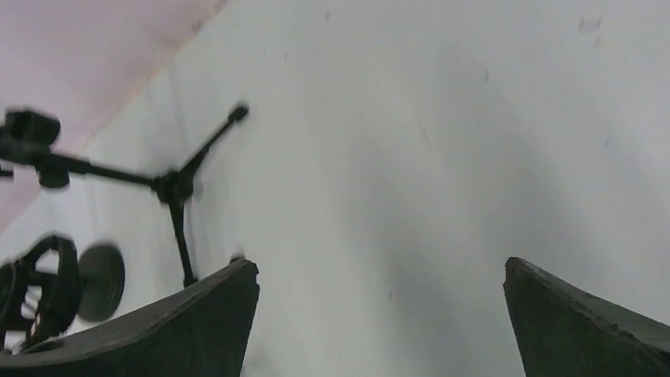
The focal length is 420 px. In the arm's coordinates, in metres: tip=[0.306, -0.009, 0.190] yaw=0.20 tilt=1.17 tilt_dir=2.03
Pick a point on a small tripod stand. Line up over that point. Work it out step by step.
Small tripod stand: pixel (18, 143)
Where the gripper would land: (515, 287)
Gap right in the image ≈ -0.318 m
Gap up in the image ≈ 0.110 m
Image right, in the arm's axes = (cos(yaw), sin(yaw)) = (cos(0.20), sin(0.20)) = (0.980, 0.199)
Image up, in the arm's axes = (-sin(yaw), cos(yaw)) = (-0.199, 0.980)
Move = gap right × image right + gap up × image up = -0.318 × (0.980, 0.199) + 0.110 × (-0.199, 0.980) = (-0.334, 0.045) m
New position = tip + move = (0.306, -0.009) + (-0.334, 0.045) = (-0.028, 0.036) m
Distance to move = √((-0.334)² + 0.045²) = 0.337 m
Lined up already (within 0.02 m)? 0.337 ≥ 0.02, so no
